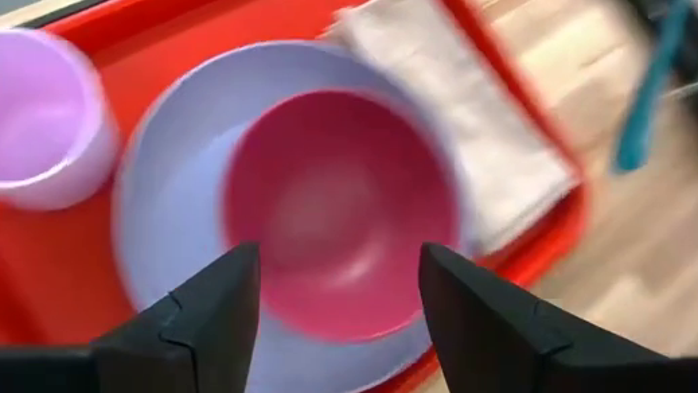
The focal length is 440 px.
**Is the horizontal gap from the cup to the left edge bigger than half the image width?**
No

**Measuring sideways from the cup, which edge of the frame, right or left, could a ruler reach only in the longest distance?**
Right

